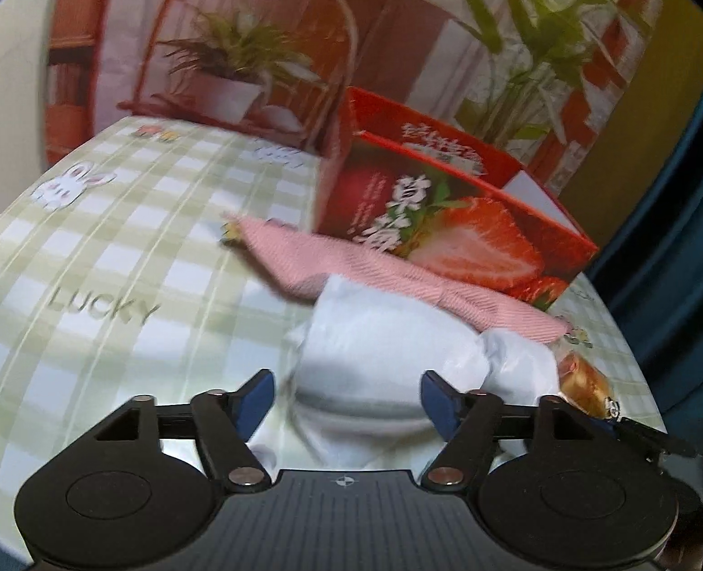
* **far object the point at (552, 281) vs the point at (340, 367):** point at (552, 281)
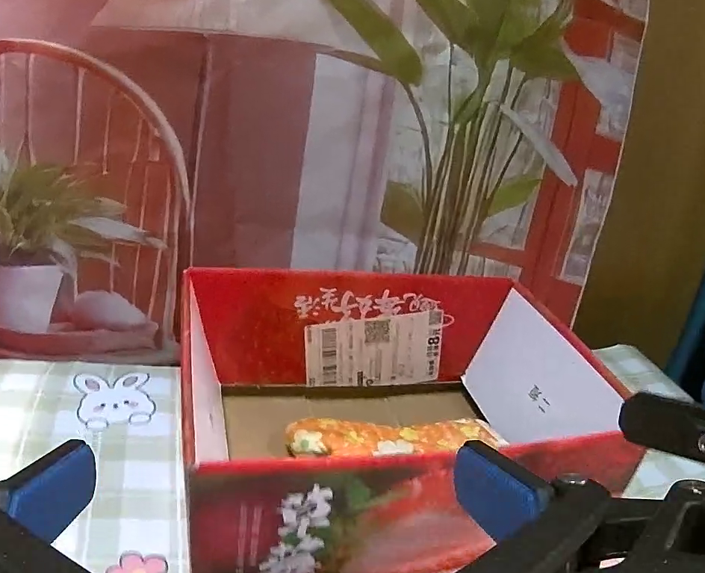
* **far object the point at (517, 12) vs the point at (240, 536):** point at (517, 12)
